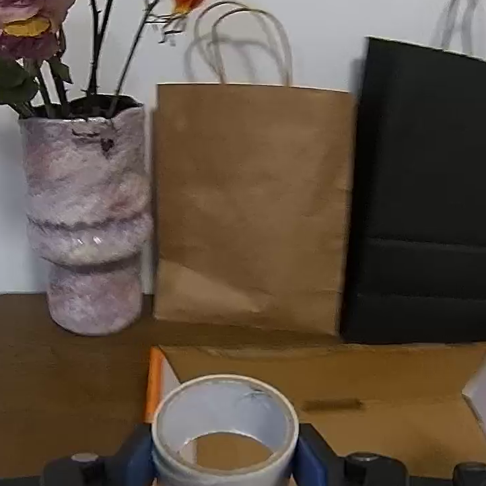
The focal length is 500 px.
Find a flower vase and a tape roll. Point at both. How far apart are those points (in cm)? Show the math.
Flower vase: at (89, 186), depth ~ 43.8 cm
Tape roll: at (220, 402), depth ~ 16.1 cm
Gap across the image ~ 18.8 cm
Depth gap = 43.8 - 16.1 = 27.7 cm
Straight-line distance = sqrt(gap across the image**2 + depth gap**2) = sqrt(18.8**2 + 27.7**2) = 33.5 cm
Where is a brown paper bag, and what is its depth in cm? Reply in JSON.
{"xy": [250, 162], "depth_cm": 49.5}
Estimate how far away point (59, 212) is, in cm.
44.6
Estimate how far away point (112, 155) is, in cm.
43.4
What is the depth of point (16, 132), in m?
0.523
